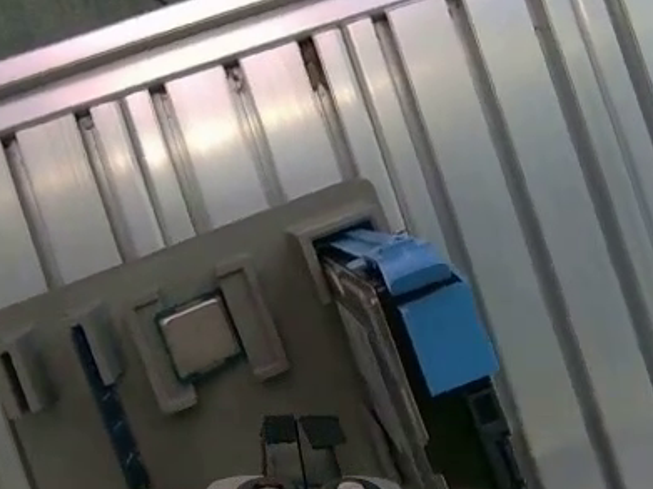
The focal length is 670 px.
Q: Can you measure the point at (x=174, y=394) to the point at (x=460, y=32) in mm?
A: About 237 millimetres
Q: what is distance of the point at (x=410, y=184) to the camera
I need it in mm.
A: About 346 millimetres
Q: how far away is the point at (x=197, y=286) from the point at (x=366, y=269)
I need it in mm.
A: About 141 millimetres
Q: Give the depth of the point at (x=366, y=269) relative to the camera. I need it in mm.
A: About 206 millimetres
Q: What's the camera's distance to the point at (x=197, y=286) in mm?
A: About 324 millimetres
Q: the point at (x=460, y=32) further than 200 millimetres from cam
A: Yes
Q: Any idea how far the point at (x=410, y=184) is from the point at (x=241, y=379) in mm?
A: About 130 millimetres
